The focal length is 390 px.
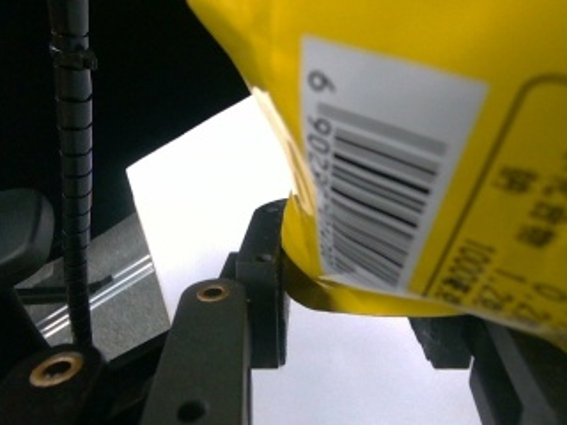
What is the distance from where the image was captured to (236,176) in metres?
0.328

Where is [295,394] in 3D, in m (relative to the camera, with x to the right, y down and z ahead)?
(0.006, 0.095, 0.200)

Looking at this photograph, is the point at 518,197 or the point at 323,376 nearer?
the point at 518,197

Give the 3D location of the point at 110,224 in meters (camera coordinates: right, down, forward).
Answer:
(-0.537, 0.036, 1.245)

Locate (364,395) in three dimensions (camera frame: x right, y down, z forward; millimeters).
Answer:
(40, 90, 186)

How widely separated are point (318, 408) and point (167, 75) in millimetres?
848

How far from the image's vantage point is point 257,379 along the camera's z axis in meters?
0.212

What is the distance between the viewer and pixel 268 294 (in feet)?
0.258

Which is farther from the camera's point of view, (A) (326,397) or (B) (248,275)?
(A) (326,397)

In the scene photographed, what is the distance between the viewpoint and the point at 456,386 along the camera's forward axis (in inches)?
6.81

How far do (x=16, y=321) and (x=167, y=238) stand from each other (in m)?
0.118

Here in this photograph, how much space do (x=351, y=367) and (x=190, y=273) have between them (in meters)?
0.136

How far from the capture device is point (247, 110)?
1.253 feet

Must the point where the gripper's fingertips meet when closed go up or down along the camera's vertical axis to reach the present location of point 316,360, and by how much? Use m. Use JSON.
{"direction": "down", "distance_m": 0.073}

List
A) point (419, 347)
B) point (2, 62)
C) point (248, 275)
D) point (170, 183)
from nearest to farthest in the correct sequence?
point (248, 275) → point (419, 347) → point (170, 183) → point (2, 62)

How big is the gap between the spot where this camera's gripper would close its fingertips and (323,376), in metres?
0.119

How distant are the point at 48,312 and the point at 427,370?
138.3 cm

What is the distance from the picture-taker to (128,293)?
124.0cm

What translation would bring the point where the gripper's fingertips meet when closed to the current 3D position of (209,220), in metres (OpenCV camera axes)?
(-0.074, 0.000, 0.195)

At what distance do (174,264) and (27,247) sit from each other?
0.090 meters

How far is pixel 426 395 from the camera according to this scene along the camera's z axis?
0.576 ft

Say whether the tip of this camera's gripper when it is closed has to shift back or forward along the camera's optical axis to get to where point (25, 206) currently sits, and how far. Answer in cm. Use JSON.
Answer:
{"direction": "forward", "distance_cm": 16.4}

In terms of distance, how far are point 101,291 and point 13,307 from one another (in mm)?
1084

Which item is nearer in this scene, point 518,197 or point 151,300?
point 518,197

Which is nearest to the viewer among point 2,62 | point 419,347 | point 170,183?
point 419,347

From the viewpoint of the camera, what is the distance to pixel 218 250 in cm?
28.3

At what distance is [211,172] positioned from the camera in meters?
0.343
